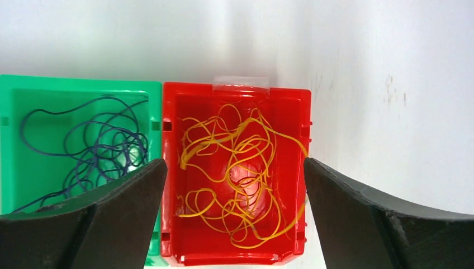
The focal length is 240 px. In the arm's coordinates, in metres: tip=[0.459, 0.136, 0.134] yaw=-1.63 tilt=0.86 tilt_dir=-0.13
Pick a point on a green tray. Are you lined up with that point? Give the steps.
Green tray: pixel (53, 94)
Where the gripper would land, going straight down: (226, 147)
Offset right in the picture ≈ -0.144 m
Offset up in the picture ≈ 0.048 m
Picture right, in the arm's axes = (cos(yaw), sin(yaw)) = (cos(-1.63), sin(-1.63)) = (-0.059, -0.998)
Picture up, in the arm's axes = (-sin(yaw), cos(yaw)) = (0.998, -0.059)
Move = offset right × picture right + offset up × picture up = -0.144 × (-0.059, -0.998) + 0.048 × (0.998, -0.059) = (0.056, 0.141) m
Goal = tip + move = (0.459, 0.136) + (0.056, 0.141) = (0.515, 0.277) m
Length of the move = √(0.056² + 0.141²) = 0.152 m
Lined up (within 0.02 m)? 0.152 ≥ 0.02, so no
